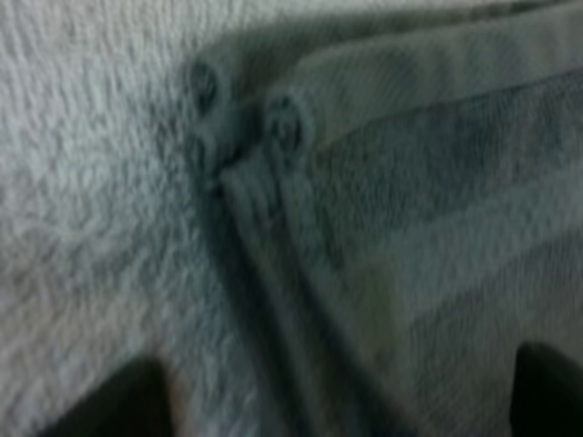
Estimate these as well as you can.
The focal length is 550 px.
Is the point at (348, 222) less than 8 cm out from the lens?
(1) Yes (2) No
(2)
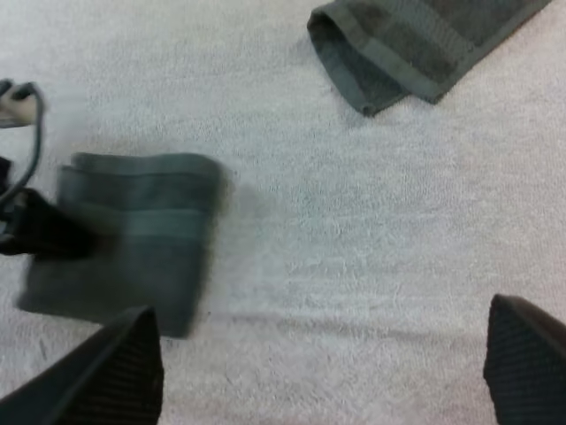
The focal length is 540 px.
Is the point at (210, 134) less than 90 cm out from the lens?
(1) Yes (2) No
(1)
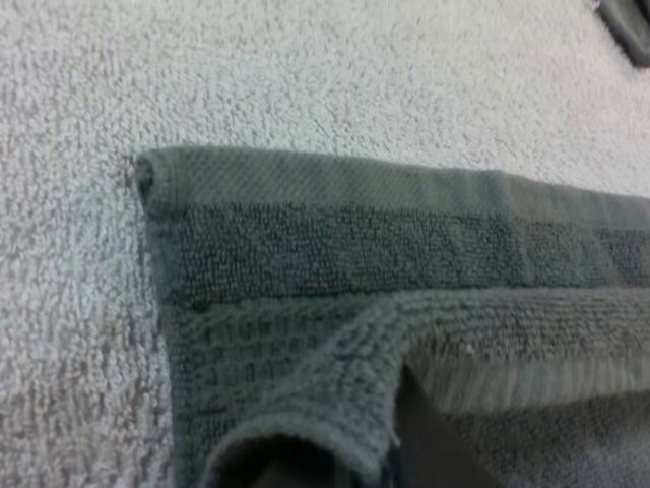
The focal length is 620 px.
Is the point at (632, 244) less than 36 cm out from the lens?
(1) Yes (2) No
(1)
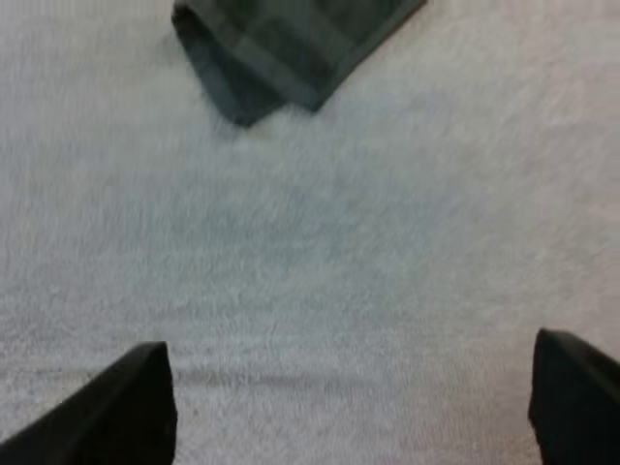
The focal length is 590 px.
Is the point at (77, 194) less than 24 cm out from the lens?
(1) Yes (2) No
(2)
